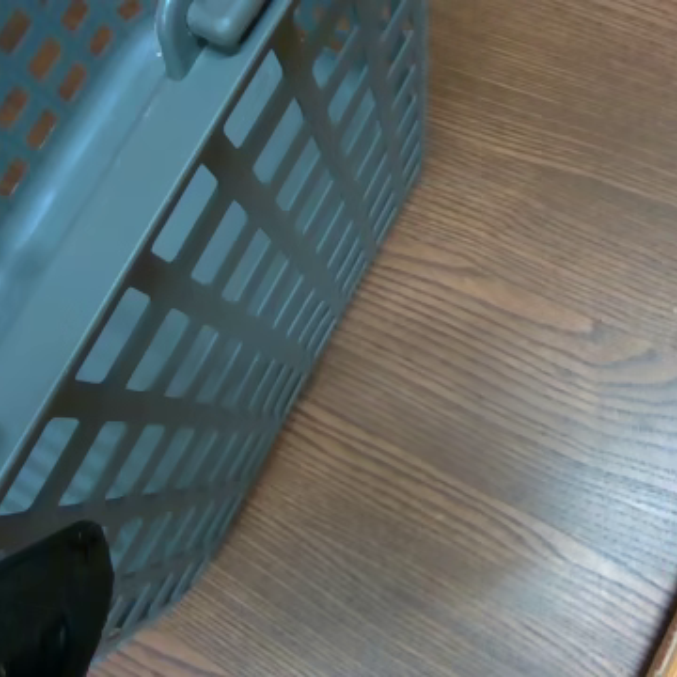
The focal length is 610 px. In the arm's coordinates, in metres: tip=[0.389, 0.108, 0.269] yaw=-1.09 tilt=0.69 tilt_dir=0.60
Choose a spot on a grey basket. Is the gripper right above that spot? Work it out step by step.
Grey basket: pixel (117, 185)
Going straight down, the gripper lands at: (466, 502)
Offset right in the picture: about -0.072 m
Offset up in the picture: about 0.076 m
Picture right, in the arm's axes = (cos(yaw), sin(yaw)) = (cos(-1.09), sin(-1.09)) = (0.462, -0.887)
Picture up, in the arm's axes = (-sin(yaw), cos(yaw)) = (0.887, 0.462)
Move = offset right * picture right + offset up * picture up = -0.072 * (0.462, -0.887) + 0.076 * (0.887, 0.462) = (0.034, 0.099) m
Goal = tip + move = (0.389, 0.108) + (0.034, 0.099) = (0.423, 0.207) m
Length of the move = sqrt(0.034^2 + 0.099^2) = 0.105 m
Lined up (within 0.02 m)? 0.105 >= 0.02, so no
